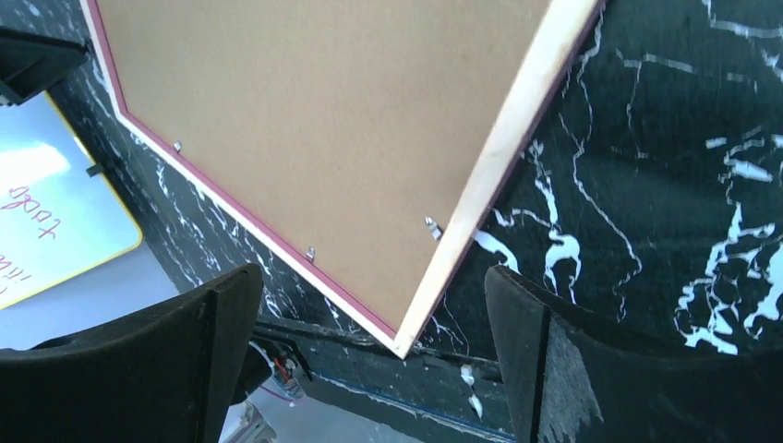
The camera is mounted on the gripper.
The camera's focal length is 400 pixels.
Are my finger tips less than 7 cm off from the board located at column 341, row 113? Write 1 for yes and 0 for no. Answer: 0
